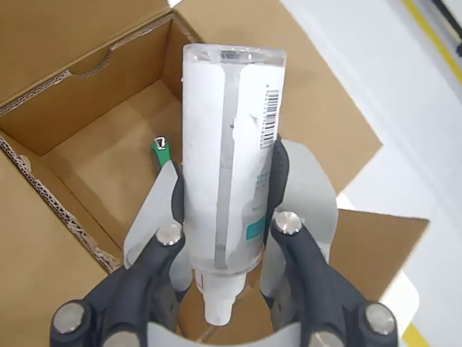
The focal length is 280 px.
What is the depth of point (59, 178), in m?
0.384
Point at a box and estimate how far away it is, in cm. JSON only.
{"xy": [45, 21], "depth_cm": 24.0}
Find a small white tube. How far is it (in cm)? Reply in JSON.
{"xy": [231, 88], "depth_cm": 9.2}
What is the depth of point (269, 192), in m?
0.109
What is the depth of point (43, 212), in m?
0.244
